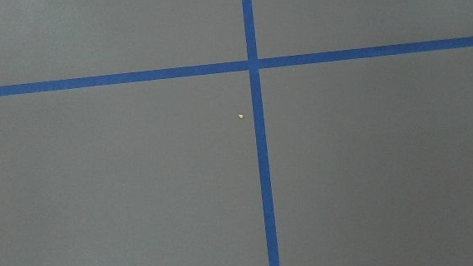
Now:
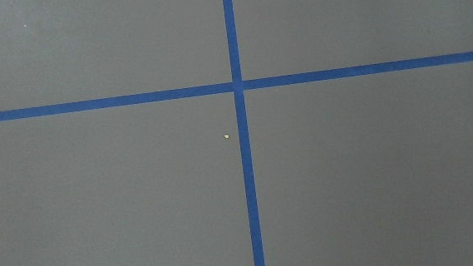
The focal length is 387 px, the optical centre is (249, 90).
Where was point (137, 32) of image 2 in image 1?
[149, 7]
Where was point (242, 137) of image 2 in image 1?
[256, 117]
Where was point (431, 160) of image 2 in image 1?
[452, 145]
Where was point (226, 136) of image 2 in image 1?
[240, 116]
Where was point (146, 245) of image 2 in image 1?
[156, 226]
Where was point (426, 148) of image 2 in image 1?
[448, 133]
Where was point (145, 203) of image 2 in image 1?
[156, 182]
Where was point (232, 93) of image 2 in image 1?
[247, 72]
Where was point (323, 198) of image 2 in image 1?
[340, 181]
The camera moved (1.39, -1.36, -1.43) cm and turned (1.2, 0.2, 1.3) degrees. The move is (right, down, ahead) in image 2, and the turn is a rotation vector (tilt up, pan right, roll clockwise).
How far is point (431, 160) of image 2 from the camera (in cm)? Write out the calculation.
Match in image 1: (452, 145)
Lens distortion: small
With the camera's turn undone = (452, 145) rotated by (-1.2, -0.2, -1.3) degrees = (452, 149)
Disparity in x = 452 − 431 = 21 px
Pixels from centre = 452 − 249 = 203 px
Depth = (focal length × move right − pixels from centre × move ahead) ÷ disparity = (387 × 1.39 − 203 × (-1.43)) ÷ 21 = (537.93 − (-290.29)) ÷ 21 = 828.22 ÷ 21 = 39.4 cm
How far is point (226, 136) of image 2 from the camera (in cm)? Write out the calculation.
Match in image 1: (240, 116)
Lens distortion: small
With the camera's turn undone = (240, 116) rotated by (-1.2, -0.2, -1.3) degrees = (239, 124)
Disparity in x = 239 − 226 = 13 px
Pixels from centre = 239 − 249 = -10 px
Depth = (focal length × move right − pixels from centre × move ahead) ÷ disparity = (387 × 1.39 − (-10) × (-1.43)) ÷ 13 = (537.93 − 14.3) ÷ 13 = 523.63 ÷ 13 = 40.3 cm
